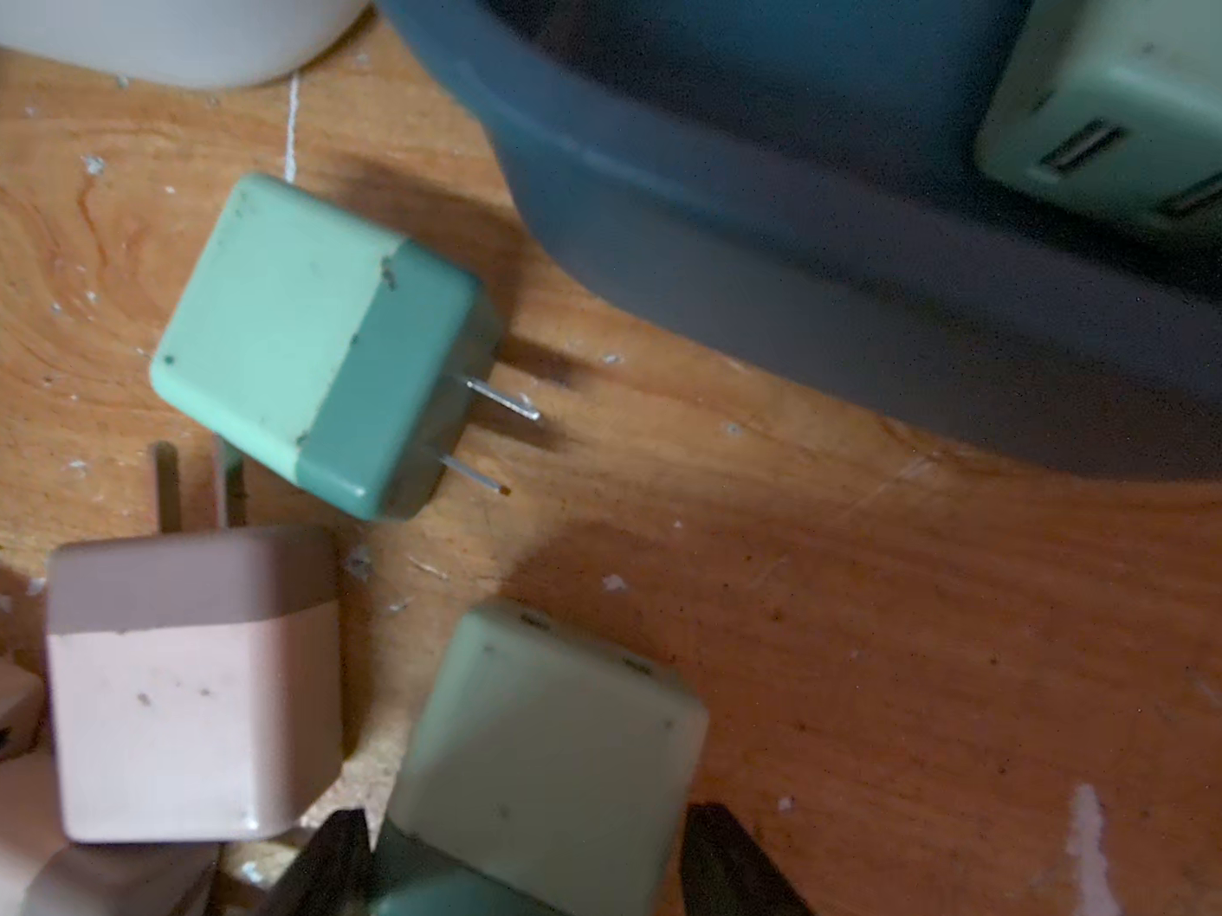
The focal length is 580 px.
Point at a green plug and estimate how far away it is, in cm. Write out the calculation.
Location: (551, 764)
Edges: (404, 756), (668, 861)
Size in pixels = √((668 − 404)² + (861 − 756)²) = 284 px
Real size ≈ 3.9 cm
Distance = focal length × real size ÷ size in pixels = 580 × 3.9 ÷ 284 = 8.0 cm
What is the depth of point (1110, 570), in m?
0.101
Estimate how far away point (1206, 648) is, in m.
0.099
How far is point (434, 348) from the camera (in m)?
0.089
